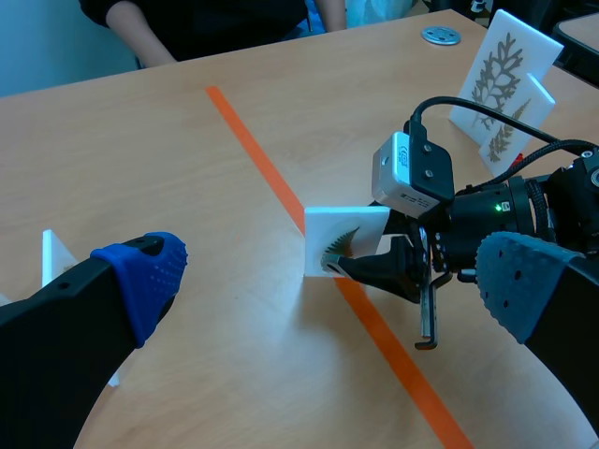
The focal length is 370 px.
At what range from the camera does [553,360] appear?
8.6 cm

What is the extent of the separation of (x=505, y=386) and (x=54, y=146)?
21.88 inches

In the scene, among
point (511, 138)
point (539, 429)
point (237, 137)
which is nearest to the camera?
point (539, 429)

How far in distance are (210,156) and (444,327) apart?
327mm

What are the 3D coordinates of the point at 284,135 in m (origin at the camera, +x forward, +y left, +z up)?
(0.488, 0.024, 0.129)

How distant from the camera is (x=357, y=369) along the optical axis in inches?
12.05

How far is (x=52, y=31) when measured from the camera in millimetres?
847

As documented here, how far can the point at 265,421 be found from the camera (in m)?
0.28

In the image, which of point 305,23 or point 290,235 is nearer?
point 290,235

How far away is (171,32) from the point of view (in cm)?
79.2

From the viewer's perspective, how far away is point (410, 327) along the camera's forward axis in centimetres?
33.0

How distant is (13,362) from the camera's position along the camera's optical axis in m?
0.06

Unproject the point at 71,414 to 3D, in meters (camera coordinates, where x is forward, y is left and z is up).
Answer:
(0.075, 0.048, -0.038)

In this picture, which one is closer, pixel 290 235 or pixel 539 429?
pixel 539 429

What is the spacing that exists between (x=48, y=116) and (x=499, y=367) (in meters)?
0.61

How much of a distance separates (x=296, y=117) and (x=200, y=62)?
0.690 ft

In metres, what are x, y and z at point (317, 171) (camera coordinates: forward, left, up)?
(0.448, -0.018, 0.074)

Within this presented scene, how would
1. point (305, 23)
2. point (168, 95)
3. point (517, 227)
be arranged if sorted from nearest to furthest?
point (517, 227) → point (168, 95) → point (305, 23)

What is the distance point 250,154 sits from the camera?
0.46m

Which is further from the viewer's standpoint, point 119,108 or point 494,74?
point 119,108

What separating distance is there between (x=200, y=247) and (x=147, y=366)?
0.402 feet

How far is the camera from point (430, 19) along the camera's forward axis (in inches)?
28.68

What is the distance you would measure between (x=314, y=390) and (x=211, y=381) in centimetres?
8.3
